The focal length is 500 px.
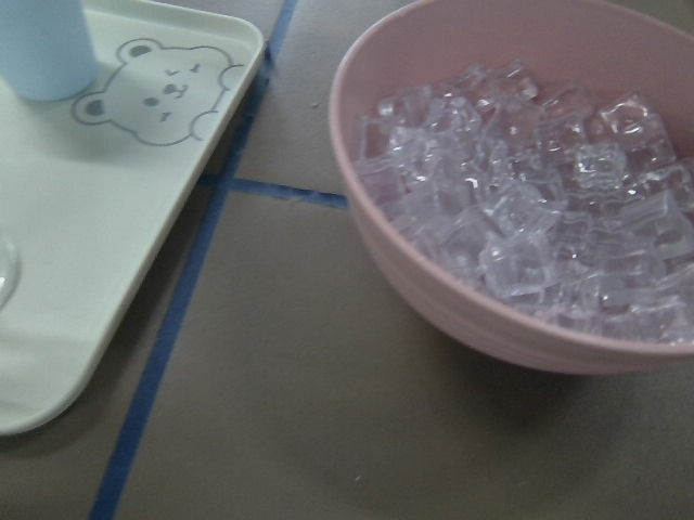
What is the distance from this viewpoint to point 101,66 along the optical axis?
352mm

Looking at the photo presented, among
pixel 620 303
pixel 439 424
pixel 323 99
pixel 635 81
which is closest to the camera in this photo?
pixel 620 303

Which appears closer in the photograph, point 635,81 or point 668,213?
point 668,213

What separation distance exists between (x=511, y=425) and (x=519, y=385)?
2.1 cm

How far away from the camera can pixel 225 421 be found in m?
0.230

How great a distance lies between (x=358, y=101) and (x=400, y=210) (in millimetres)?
57

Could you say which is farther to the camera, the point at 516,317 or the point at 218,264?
the point at 218,264

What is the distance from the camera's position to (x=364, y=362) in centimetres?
24.9

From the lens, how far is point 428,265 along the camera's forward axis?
16.5 cm

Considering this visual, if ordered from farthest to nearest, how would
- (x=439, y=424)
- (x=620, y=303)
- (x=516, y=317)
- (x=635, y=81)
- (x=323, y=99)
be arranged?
1. (x=323, y=99)
2. (x=635, y=81)
3. (x=439, y=424)
4. (x=620, y=303)
5. (x=516, y=317)

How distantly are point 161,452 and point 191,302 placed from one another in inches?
2.91

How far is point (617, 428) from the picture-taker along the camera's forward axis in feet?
0.784

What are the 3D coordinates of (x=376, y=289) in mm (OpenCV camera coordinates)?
(16, 14, 271)

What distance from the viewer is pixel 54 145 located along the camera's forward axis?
31.0 centimetres

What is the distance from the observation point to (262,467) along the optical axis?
220 millimetres

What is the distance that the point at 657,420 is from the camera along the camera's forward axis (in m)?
0.242

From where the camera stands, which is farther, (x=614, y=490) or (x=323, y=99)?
(x=323, y=99)

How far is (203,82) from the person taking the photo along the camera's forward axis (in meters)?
0.349

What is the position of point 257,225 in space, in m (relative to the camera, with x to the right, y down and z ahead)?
(-0.052, -0.021, 0.289)

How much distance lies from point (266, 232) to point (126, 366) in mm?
101

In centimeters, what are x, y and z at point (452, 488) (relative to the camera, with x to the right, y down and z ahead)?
(4.6, 9.8, 22.0)

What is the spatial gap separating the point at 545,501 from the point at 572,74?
0.223 metres

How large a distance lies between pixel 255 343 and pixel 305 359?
2.6cm
